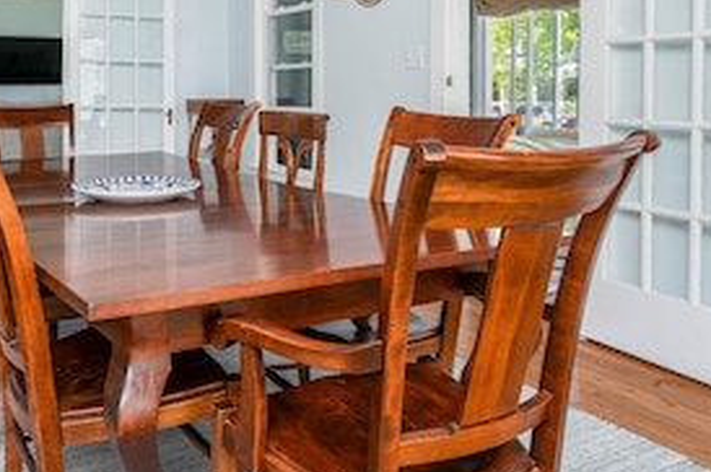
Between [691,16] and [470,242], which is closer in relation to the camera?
[470,242]

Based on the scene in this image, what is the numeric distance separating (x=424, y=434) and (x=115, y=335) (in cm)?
51

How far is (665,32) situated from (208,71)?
11.2 ft

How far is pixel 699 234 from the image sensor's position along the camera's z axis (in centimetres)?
294

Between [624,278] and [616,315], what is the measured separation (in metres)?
0.15

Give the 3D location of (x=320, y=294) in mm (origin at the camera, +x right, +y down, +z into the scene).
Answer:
(-77, 104, 1449)

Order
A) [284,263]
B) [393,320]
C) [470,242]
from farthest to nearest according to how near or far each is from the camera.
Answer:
[470,242] → [284,263] → [393,320]

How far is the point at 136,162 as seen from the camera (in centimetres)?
316

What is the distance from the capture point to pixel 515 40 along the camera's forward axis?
873 cm

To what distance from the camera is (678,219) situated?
9.88 ft

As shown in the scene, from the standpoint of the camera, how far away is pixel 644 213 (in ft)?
10.2

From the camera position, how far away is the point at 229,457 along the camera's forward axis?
1342 millimetres

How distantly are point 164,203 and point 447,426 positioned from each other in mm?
1133

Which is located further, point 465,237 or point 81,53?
point 81,53

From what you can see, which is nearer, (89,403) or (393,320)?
(393,320)

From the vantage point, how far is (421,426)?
134cm

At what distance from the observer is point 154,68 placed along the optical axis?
5185mm

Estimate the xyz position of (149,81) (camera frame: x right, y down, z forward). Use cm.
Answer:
(-153, -113, 518)

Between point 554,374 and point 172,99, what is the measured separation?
4488mm

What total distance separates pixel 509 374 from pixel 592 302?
2.25 m

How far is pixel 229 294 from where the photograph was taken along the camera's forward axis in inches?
47.3

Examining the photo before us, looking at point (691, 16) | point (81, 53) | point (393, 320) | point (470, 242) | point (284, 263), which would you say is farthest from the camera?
point (81, 53)

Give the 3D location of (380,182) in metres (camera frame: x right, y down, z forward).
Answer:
(0.06, -0.17, 2.32)
